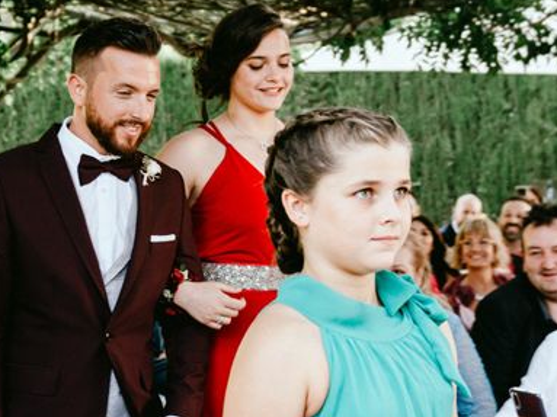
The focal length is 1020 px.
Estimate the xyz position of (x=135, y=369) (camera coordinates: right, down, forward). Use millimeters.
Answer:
(-342, 388, 2429)

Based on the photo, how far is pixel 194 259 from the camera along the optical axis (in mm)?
2692

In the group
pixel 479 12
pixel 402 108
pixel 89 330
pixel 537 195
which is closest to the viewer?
pixel 89 330

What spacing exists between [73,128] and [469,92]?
1203cm

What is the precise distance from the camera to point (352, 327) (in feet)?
5.46

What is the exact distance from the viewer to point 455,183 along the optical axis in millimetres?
14192

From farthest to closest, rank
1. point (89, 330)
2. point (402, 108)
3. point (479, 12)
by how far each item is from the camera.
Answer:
point (402, 108)
point (479, 12)
point (89, 330)

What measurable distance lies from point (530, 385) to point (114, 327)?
58.4 inches

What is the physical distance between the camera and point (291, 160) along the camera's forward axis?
1715mm

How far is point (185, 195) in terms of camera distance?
2695mm

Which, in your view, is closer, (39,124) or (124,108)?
(124,108)

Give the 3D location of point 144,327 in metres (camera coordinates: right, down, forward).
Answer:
(-0.33, 0.29, 2.48)

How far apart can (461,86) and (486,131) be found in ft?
2.37

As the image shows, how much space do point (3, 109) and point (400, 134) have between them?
1027cm

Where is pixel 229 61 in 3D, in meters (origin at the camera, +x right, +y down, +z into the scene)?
(-0.15, -0.45, 3.09)

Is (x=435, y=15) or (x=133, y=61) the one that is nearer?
(x=133, y=61)

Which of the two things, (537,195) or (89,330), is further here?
(537,195)

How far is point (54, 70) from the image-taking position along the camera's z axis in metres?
11.4

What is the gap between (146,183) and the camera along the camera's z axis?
255 cm

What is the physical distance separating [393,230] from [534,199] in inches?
295

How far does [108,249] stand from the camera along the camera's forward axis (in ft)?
8.09

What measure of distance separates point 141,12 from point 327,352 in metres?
6.32

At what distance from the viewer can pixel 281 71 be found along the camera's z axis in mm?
3061
